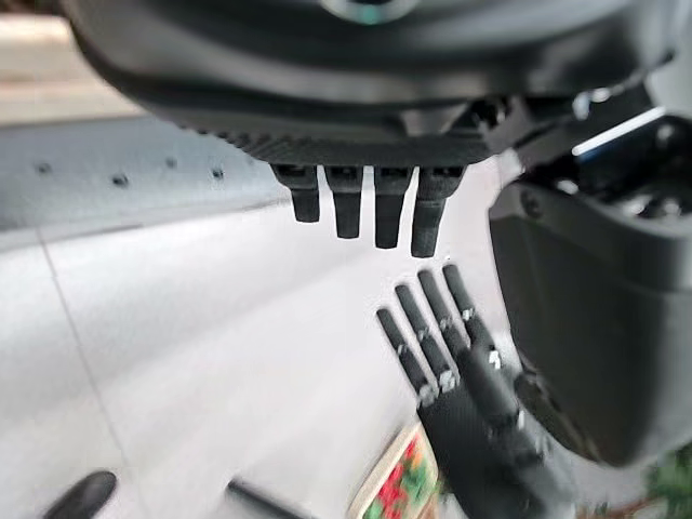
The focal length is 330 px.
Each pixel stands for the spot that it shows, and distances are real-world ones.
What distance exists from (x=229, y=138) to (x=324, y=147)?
0.020m

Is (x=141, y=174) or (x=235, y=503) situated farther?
(x=235, y=503)

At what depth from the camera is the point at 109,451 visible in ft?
1.846

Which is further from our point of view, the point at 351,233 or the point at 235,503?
the point at 235,503

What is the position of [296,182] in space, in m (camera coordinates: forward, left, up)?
(0.126, 0.024, 0.034)

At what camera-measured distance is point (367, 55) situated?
45mm

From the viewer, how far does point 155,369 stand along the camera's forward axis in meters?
0.628

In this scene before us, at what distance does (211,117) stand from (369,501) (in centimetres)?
133.5

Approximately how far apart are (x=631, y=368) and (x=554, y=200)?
0.035m

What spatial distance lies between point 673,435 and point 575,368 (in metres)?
0.019

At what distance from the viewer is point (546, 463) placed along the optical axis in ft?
0.625

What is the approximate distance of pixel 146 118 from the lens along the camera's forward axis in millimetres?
271

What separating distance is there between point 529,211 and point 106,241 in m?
0.698

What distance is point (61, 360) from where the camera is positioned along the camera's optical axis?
0.516 metres

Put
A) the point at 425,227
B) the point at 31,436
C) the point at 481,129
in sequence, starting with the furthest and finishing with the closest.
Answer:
the point at 31,436 > the point at 425,227 > the point at 481,129

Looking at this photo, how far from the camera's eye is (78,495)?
1.699 ft

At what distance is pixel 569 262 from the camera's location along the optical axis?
0.063 metres

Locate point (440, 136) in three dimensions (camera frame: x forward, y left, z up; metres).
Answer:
(0.065, -0.016, 0.027)

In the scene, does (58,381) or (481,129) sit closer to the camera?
(481,129)

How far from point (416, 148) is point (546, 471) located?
214mm

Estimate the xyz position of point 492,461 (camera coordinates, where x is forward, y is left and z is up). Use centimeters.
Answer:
(21.6, -8.8, -12.5)

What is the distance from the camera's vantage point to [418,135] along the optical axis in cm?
6.1

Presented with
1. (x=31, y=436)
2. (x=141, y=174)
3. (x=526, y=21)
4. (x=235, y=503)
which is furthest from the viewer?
(x=235, y=503)
